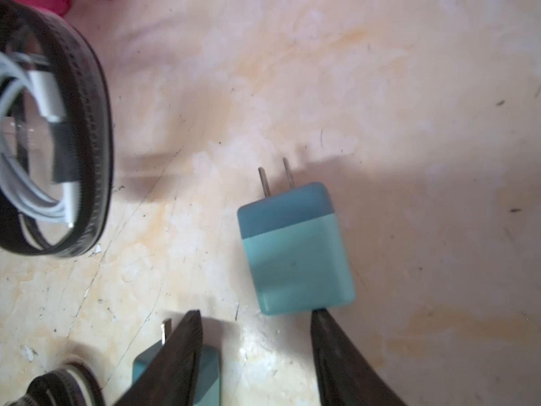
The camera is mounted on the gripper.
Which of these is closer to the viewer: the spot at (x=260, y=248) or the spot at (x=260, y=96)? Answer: spot at (x=260, y=248)
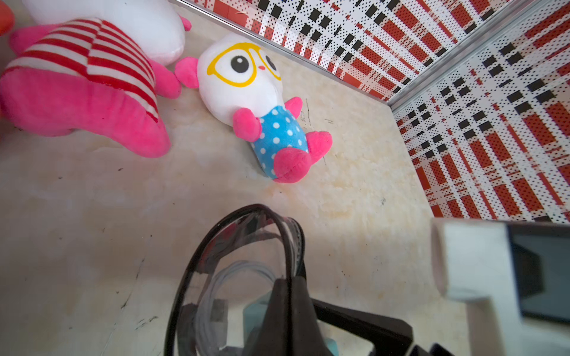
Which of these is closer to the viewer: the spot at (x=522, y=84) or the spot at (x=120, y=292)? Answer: spot at (x=120, y=292)
